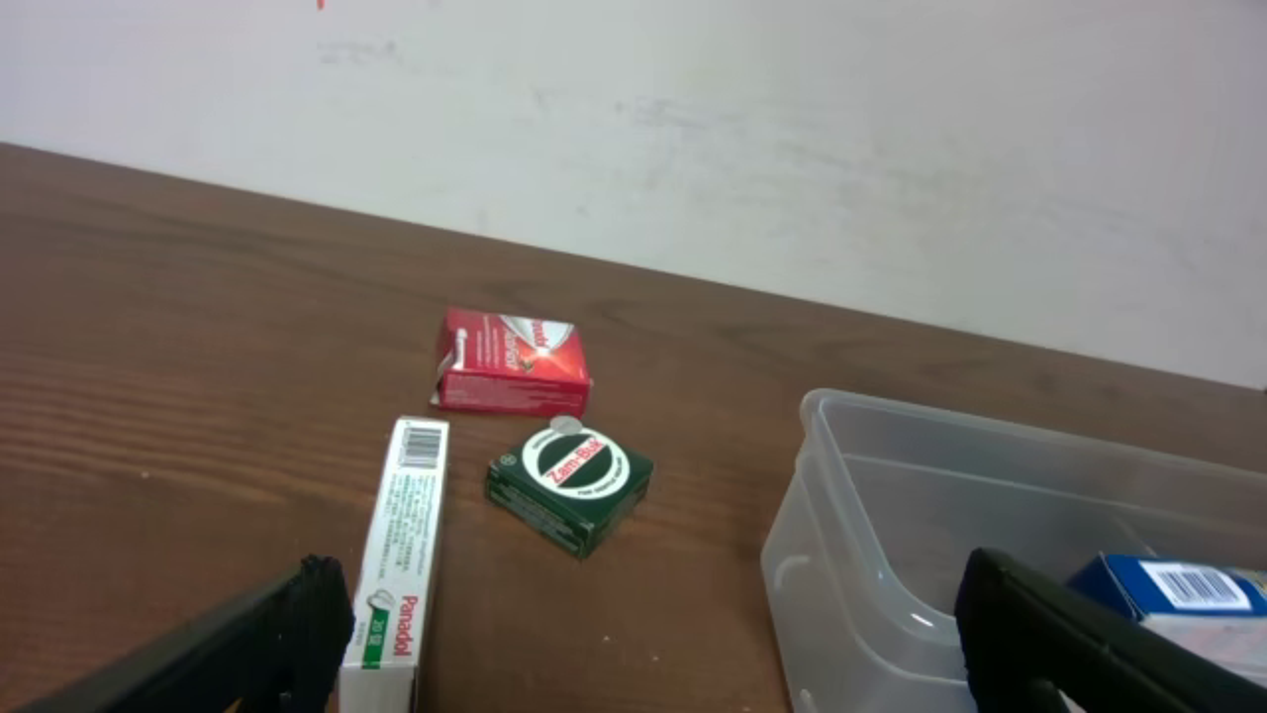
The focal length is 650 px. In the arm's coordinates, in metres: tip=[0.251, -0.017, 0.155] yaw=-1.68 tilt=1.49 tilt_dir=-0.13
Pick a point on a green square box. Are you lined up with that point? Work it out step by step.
Green square box: at (571, 482)
Spot straight below the gripper: below the image
Error right in the image ≈ 0.002 m
Error up in the image ≈ 0.179 m
Image right, in the arm's axes = (cos(yaw), sin(yaw)) = (cos(-1.68), sin(-1.68)) = (-0.109, -0.994)
Image up, in the arm's axes = (-sin(yaw), cos(yaw)) = (0.994, -0.109)
Move = error right * image right + error up * image up = 0.002 * (-0.109, -0.994) + 0.179 * (0.994, -0.109) = (0.178, -0.021) m
Goal = tip + move = (0.251, -0.017) + (0.178, -0.021) = (0.429, -0.038) m
Distance to move = sqrt(0.178^2 + (-0.021)^2) = 0.179 m
Lined up (within 0.02 m)? 0.179 >= 0.02, so no
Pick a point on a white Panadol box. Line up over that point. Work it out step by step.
White Panadol box: at (396, 575)
Spot straight below the gripper: below the image
Error right in the image ≈ -0.055 m
Error up in the image ≈ 0.088 m
Image right, in the arm's axes = (cos(yaw), sin(yaw)) = (cos(-1.68), sin(-1.68)) = (-0.109, -0.994)
Image up, in the arm's axes = (-sin(yaw), cos(yaw)) = (0.994, -0.109)
Move = error right * image right + error up * image up = -0.055 * (-0.109, -0.994) + 0.088 * (0.994, -0.109) = (0.093, 0.045) m
Goal = tip + move = (0.251, -0.017) + (0.093, 0.045) = (0.344, 0.028) m
Distance to move = sqrt(0.093^2 + 0.045^2) = 0.103 m
Lined up to begin with (within 0.02 m)? 0.103 >= 0.02, so no
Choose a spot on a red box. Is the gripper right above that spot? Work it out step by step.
Red box: at (511, 361)
Spot straight below the gripper: below the image
Error right in the image ≈ -0.043 m
Error up in the image ≈ 0.265 m
Image right, in the arm's axes = (cos(yaw), sin(yaw)) = (cos(-1.68), sin(-1.68)) = (-0.109, -0.994)
Image up, in the arm's axes = (-sin(yaw), cos(yaw)) = (0.994, -0.109)
Move = error right * image right + error up * image up = -0.043 * (-0.109, -0.994) + 0.265 * (0.994, -0.109) = (0.268, 0.014) m
Goal = tip + move = (0.251, -0.017) + (0.268, 0.014) = (0.519, -0.003) m
Distance to move = sqrt(0.268^2 + 0.014^2) = 0.268 m
Lined up (within 0.02 m)? 0.268 >= 0.02, so no
